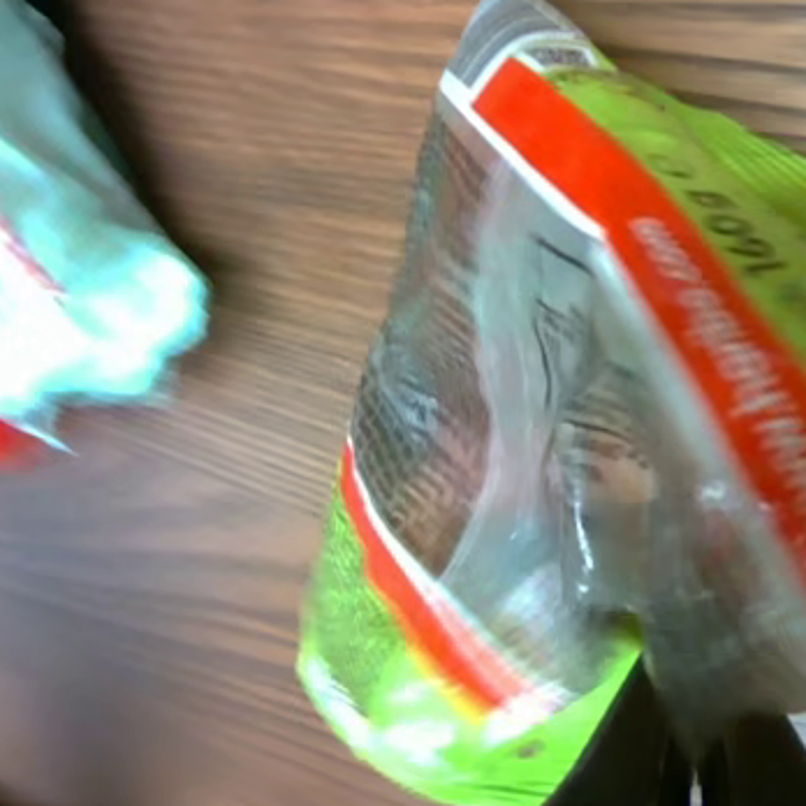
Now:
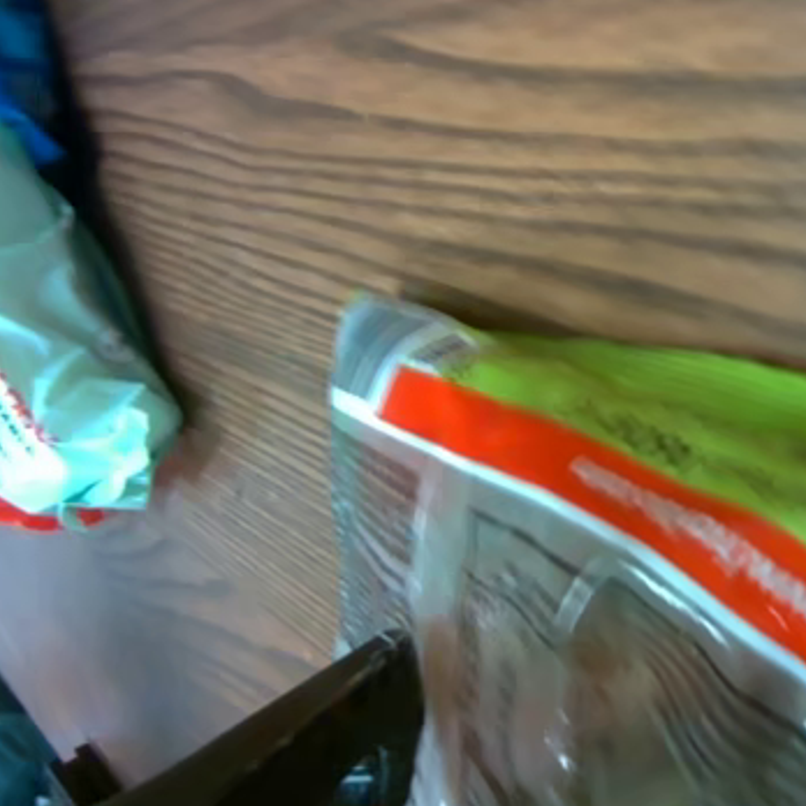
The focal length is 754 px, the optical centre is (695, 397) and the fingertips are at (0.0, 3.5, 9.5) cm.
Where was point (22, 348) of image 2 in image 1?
[9, 172]
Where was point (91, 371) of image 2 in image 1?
[92, 212]
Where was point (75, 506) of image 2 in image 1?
[61, 397]
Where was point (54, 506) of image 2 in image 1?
[31, 401]
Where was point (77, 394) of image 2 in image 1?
[82, 238]
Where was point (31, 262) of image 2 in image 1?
[10, 68]
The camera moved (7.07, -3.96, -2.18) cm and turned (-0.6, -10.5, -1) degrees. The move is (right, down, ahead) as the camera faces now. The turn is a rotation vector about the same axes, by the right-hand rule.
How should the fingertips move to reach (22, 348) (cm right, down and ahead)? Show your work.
In image 1: (9, 172)
Lens distortion: small
Corrected for the turn = (9, 172) rotated by (0.6, 10.5, 1) degrees = (229, 184)
Disparity in x = 229 − 22 = 207 px
Pixels from centre = 229 − 695 = -466 px
Depth = (focal length × move right − pixels from centre × move ahead) ÷ disparity = (754 × 7.07 − (-466) × (-2.18)) ÷ 207 = (5330.78 − 1015.88) ÷ 207 = 4314.9 ÷ 207 = 20.8 cm
Right of the camera ≈ -18.8 cm
Down from the camera ≈ -1.4 cm
From the fingertips = (right, down, depth) − fingertips = (-18.8, -1.4, 20.8) − (0.0, 3.5, 9.5) = (-18.8, -4.9, 11.3) cm
Would the fingertips close on that exact spot? no
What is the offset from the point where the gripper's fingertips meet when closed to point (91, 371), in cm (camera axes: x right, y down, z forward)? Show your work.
In image 1: (92, 212)
Lens distortion: small
Corrected for the turn = (92, 212) rotated by (0.6, 10.5, 1) degrees = (293, 217)
Disparity in x = 293 − 91 = 202 px
Pixels from centre = 293 − 695 = -402 px
Depth = (focal length × move right − pixels from centre × move ahead) ÷ disparity = (754 × 7.07 − (-402) × (-2.18)) ÷ 202 = (5330.78 − 876.36) ÷ 202 = 4454.42 ÷ 202 = 22.1 cm
Right of the camera ≈ -18.0 cm
Down from the camera ≈ -0.8 cm
From the fingertips = (right, down, depth) − fingertips = (-18.0, -0.8, 22.1) − (0.0, 3.5, 9.5) = (-18.0, -4.3, 12.6) cm
Would the fingertips close on that exact spot? no
